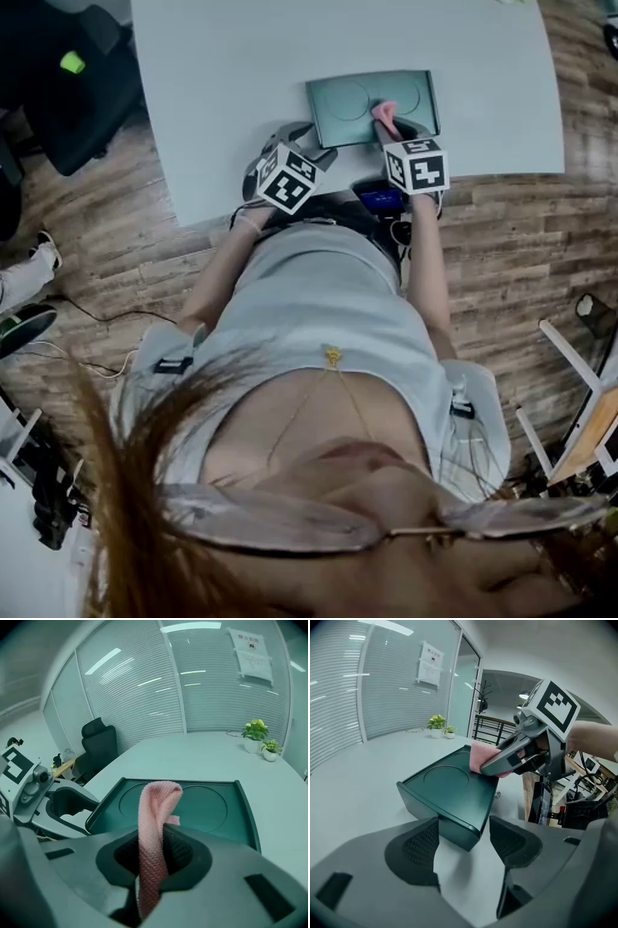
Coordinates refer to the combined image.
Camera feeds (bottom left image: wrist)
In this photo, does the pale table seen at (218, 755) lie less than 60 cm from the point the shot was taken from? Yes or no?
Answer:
yes
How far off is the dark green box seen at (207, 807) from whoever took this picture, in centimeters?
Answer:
10.9 cm
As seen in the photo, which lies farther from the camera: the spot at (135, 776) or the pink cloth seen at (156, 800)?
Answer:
the spot at (135, 776)
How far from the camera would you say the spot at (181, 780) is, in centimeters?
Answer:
15.8 cm
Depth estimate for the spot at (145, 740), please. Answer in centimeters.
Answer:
85.3 cm
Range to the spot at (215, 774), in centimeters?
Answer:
24.1 cm
